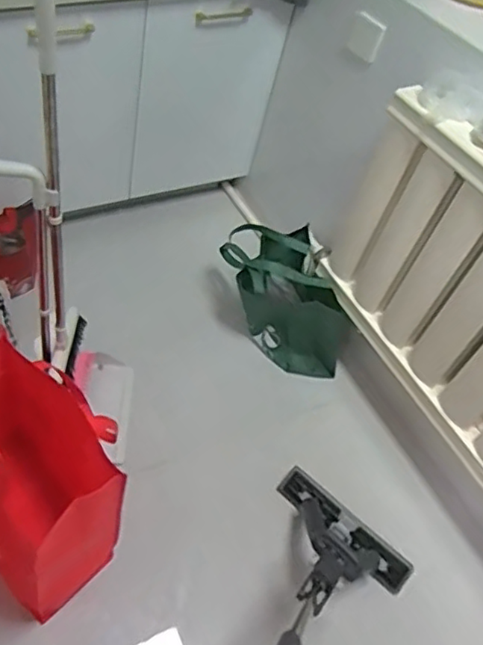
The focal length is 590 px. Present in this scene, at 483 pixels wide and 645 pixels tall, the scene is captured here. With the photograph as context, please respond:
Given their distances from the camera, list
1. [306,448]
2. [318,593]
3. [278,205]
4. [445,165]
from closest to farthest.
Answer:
[318,593] → [445,165] → [306,448] → [278,205]

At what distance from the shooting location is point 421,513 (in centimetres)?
152.0

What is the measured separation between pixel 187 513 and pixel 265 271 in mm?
567

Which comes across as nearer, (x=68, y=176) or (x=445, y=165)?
(x=445, y=165)

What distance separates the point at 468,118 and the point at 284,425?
86.8cm

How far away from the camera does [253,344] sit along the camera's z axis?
1.59 m

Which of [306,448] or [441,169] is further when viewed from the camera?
[306,448]

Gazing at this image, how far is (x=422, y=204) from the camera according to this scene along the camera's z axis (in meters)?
1.20

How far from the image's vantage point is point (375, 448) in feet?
5.15

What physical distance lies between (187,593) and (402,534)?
535 millimetres

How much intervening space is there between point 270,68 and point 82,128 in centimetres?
53.7

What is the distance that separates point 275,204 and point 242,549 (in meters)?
1.03

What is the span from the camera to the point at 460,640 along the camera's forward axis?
4.732ft

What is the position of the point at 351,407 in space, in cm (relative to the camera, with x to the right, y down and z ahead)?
(26.0, 19.6, 159.2)

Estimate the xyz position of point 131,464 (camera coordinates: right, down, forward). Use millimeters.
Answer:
(-253, 306, 1359)

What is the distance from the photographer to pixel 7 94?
1.25 metres

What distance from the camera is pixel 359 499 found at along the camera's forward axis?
1.57 meters

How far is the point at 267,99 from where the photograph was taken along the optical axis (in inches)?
63.99

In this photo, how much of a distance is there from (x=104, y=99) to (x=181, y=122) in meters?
0.31

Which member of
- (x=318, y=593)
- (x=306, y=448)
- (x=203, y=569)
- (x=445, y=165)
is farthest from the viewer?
(x=306, y=448)

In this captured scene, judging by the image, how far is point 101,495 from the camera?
0.92 meters

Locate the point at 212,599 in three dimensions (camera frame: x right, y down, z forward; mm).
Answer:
(-70, 522, 1261)
